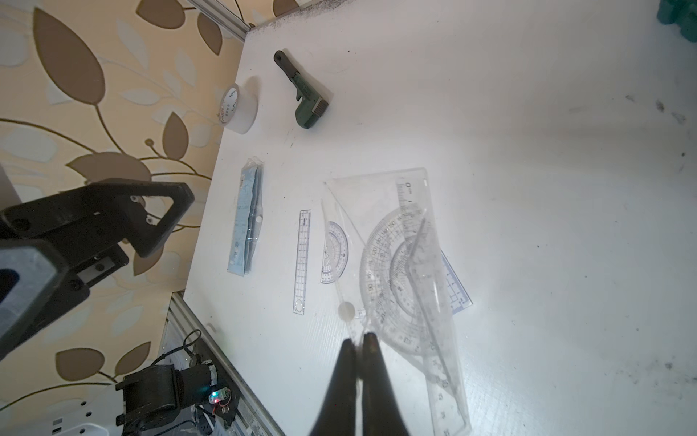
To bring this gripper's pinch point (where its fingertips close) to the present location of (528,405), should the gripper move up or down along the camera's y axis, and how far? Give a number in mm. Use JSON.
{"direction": "down", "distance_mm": 109}

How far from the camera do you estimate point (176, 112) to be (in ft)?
2.087

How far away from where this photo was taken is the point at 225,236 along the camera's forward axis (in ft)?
1.871

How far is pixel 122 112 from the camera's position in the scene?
0.561 metres

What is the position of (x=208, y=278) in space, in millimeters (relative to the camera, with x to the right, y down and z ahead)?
(-355, 146, 594)

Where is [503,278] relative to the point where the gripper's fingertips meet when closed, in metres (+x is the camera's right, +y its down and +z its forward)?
(0.147, 0.009, 0.146)

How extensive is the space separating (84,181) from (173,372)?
44.2 centimetres

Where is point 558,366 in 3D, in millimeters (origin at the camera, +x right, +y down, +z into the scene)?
(176, 123, 210)

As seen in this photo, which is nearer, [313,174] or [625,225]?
[625,225]

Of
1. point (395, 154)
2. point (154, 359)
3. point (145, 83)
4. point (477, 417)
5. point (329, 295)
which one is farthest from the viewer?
point (154, 359)

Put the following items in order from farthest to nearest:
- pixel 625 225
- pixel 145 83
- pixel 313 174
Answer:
pixel 145 83 > pixel 313 174 > pixel 625 225

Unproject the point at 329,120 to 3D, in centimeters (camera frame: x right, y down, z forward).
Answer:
(-4.3, -14.8, 41.6)

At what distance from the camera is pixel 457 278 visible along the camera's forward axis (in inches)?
10.46

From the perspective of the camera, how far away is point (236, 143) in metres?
0.596

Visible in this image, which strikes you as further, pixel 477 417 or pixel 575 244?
pixel 477 417

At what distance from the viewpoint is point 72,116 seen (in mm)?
510

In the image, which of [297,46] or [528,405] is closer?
[528,405]

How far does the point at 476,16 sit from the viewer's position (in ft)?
0.955

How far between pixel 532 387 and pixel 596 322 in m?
0.076

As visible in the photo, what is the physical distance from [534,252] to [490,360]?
107mm

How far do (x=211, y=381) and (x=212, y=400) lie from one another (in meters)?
0.035

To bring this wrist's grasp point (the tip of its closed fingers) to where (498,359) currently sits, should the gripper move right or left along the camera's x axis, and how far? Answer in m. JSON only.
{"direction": "right", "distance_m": 0.138}

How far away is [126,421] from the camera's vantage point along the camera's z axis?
396 millimetres

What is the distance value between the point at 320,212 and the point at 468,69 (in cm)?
26.9

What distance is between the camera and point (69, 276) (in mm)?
195

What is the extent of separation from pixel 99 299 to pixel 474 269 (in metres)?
0.845

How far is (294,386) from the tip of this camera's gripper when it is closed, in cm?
36.3
